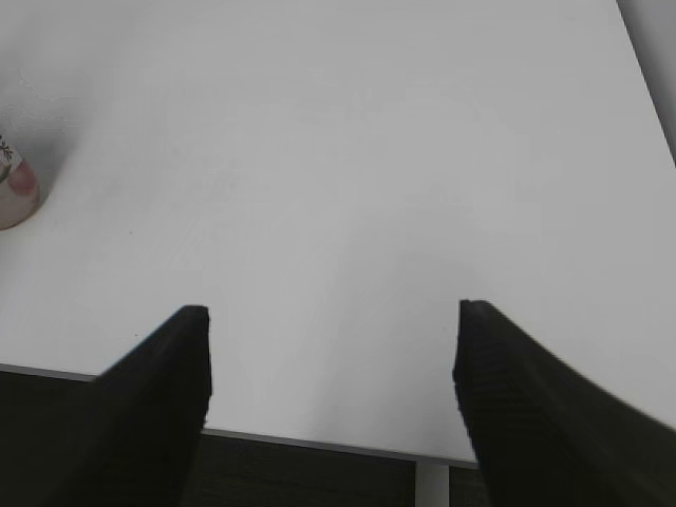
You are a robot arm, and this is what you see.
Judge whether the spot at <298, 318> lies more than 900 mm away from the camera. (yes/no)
no
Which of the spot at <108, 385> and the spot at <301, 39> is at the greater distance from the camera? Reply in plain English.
Between the spot at <108, 385> and the spot at <301, 39>, the more distant from the lens is the spot at <301, 39>.
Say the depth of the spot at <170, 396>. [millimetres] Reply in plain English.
The spot at <170, 396> is at a depth of 93 mm.
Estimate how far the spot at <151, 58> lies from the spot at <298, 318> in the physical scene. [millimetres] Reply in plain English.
A string stretched from the spot at <298, 318> to the spot at <151, 58> would measure 319 mm.
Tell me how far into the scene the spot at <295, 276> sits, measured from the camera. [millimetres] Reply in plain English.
The spot at <295, 276> is at a depth of 387 mm.
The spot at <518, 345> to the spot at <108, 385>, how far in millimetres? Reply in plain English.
The actual distance between the spot at <518, 345> and the spot at <108, 385> is close to 71 mm.
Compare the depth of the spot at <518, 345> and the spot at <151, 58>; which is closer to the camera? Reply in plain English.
Comparing the spot at <518, 345> and the spot at <151, 58>, the smaller distance from the camera belongs to the spot at <518, 345>.
